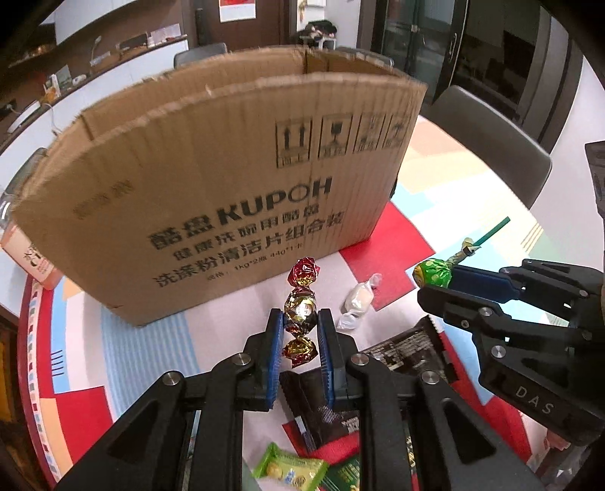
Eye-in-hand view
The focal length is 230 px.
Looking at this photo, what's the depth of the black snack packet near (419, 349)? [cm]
About 14.6 centimeters
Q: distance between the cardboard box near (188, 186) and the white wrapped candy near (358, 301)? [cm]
About 14.1 centimeters
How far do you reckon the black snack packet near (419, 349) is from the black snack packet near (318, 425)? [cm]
About 9.0 centimeters
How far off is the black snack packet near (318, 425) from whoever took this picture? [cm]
About 12.2 centimeters
